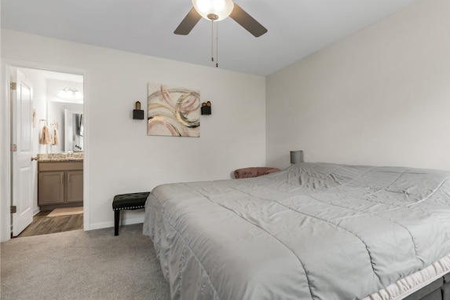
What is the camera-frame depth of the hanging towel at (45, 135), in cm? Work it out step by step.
Opposite edges: (45, 125), (45, 144)
Actual size across the line of sight: about 36.5 cm
Size in the image = 144 - 125 = 19 px
Focal length: about 230 px
Distance = focal length * actual size / size in the image = 230 * 36.5 / 19 = 441.8 cm
